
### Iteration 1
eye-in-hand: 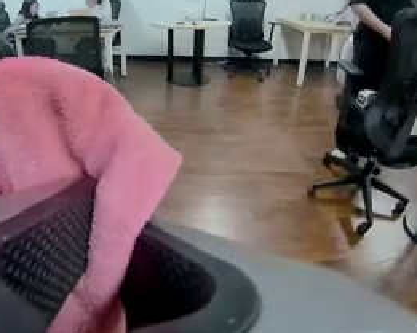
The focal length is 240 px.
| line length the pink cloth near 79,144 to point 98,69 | 141 cm |
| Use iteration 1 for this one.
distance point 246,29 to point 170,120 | 196 cm |

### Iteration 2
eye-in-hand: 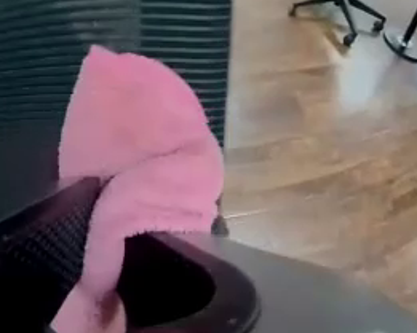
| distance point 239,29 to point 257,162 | 79 cm |
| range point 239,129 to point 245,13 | 85 cm |
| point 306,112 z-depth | 107 cm |

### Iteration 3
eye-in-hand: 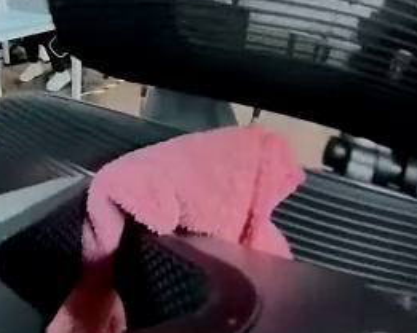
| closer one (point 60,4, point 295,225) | Point 60,4 |
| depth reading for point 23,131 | 11 cm |
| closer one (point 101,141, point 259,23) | Point 259,23 |
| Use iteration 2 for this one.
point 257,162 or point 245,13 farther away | Point 245,13 |
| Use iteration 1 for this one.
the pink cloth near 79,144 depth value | 10 cm |
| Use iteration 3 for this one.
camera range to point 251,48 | 8 cm |
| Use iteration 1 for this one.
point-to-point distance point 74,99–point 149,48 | 361 cm |
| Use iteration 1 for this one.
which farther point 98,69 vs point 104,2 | Point 104,2 |
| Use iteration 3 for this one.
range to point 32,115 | 11 cm |
